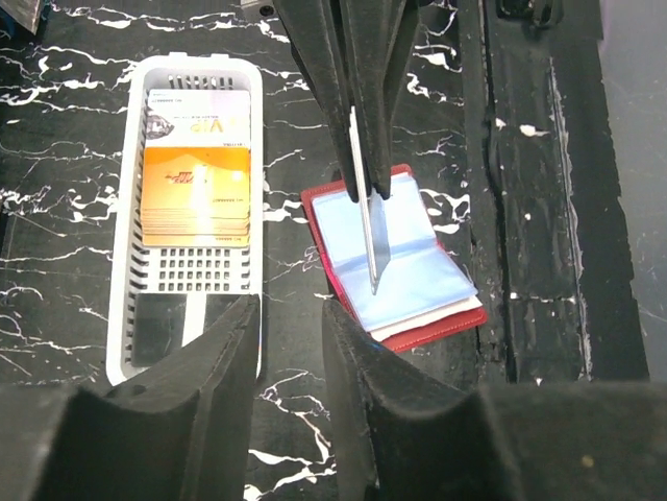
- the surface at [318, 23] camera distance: 13.5 cm
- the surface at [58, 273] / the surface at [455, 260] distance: 33.5 cm
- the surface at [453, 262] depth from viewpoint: 38.1 cm
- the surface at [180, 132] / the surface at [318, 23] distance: 26.6 cm
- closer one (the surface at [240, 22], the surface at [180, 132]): the surface at [180, 132]
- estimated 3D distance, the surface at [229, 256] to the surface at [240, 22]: 23.8 cm
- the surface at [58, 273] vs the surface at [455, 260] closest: the surface at [58, 273]
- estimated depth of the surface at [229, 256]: 36.9 cm
